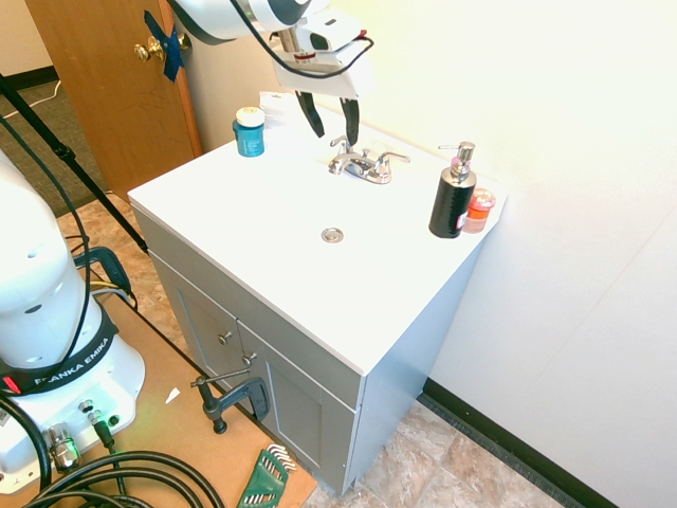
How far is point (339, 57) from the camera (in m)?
0.600
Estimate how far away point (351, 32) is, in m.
0.595
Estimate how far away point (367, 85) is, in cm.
63.1
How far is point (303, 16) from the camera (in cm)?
59.3
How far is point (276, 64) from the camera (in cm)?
71.8
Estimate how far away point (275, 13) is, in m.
0.516
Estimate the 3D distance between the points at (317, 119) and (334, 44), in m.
0.187
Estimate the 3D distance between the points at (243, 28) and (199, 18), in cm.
5.8
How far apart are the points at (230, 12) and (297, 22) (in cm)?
10.9
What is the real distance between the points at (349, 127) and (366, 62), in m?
0.112
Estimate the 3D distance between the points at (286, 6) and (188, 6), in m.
0.129
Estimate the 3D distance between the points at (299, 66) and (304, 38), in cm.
8.0
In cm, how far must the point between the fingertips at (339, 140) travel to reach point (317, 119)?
5.5
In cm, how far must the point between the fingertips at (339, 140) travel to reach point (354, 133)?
5.6
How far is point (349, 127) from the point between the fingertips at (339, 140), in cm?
6.2
